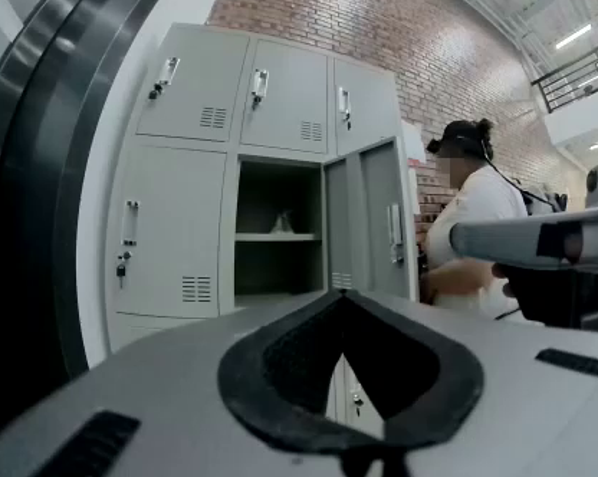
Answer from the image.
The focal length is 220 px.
Operator: Depth reading at the spot at pixel (145,280)?
Robot: Depth: 0.493 meters.
Operator: How far is the spot at pixel (364,33) from where the picture was taken?
Robot: The camera is 1.087 meters from the spot at pixel (364,33).
Operator: Could you tell me how far apart the spot at pixel (406,125) and the spot at pixel (246,263) really are?
Robot: Around 1.241 meters.
Operator: How far from the camera would you say the spot at pixel (217,313) is?
Robot: Estimated at 0.533 meters.
Operator: In the actual world, the spot at pixel (439,89) is how far from the spot at pixel (217,313)?
Robot: It comes to 2.066 meters.
Operator: Work out how far the spot at pixel (236,108) is from the camera's viewpoint.
Robot: I'd say 0.541 meters.
Operator: What is the depth value of the spot at pixel (246,263)?
Robot: Its depth is about 0.821 meters.
